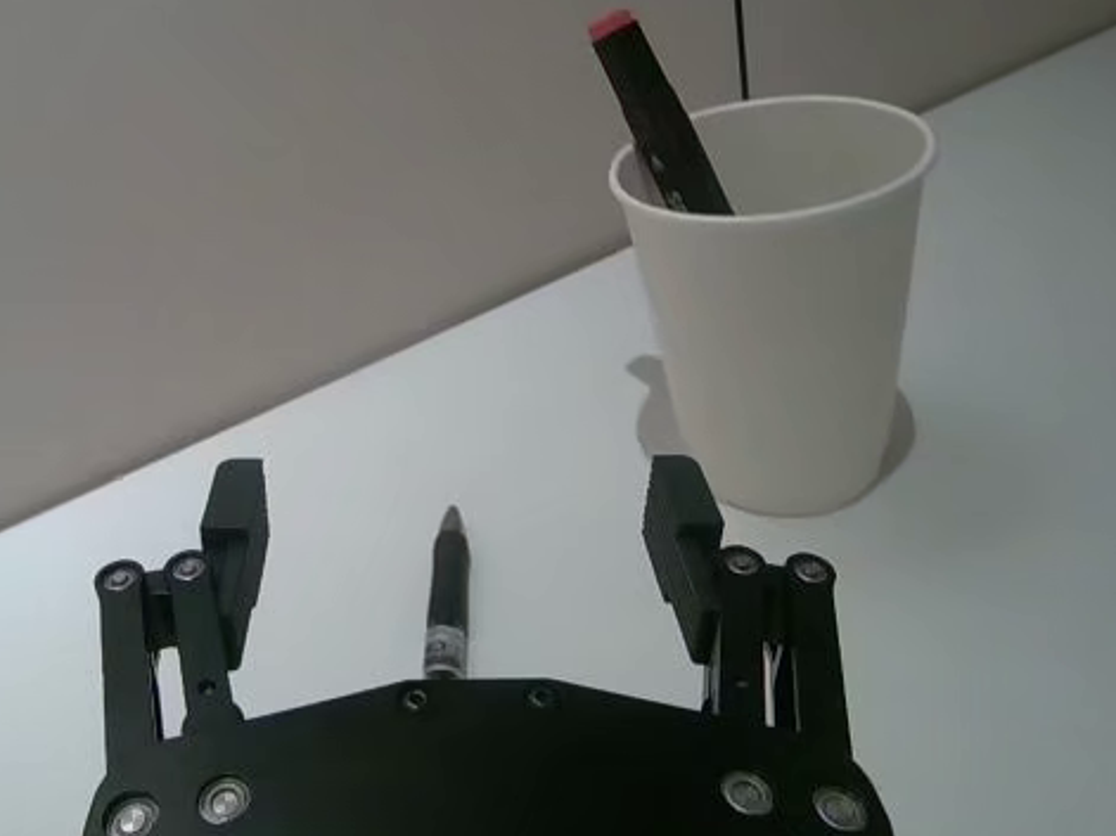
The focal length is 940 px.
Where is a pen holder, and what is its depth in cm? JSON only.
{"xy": [783, 318], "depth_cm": 25.3}
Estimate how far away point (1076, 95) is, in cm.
51.1
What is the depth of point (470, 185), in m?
0.44
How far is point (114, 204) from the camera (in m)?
0.37
